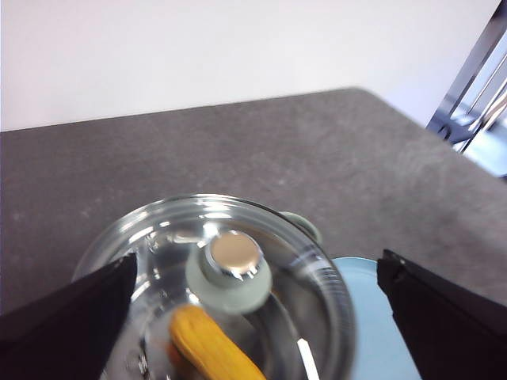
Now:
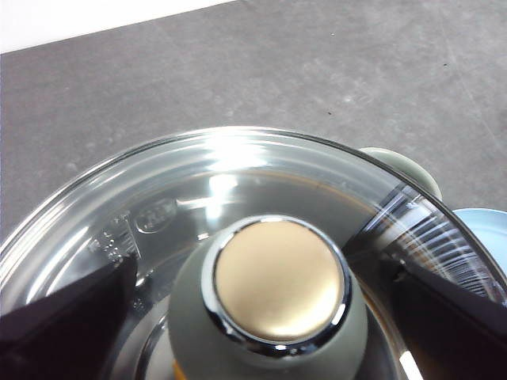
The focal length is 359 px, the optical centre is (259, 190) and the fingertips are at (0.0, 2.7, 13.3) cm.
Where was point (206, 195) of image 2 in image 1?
[194, 233]
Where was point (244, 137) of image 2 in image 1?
[217, 200]
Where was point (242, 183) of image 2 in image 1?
[214, 227]
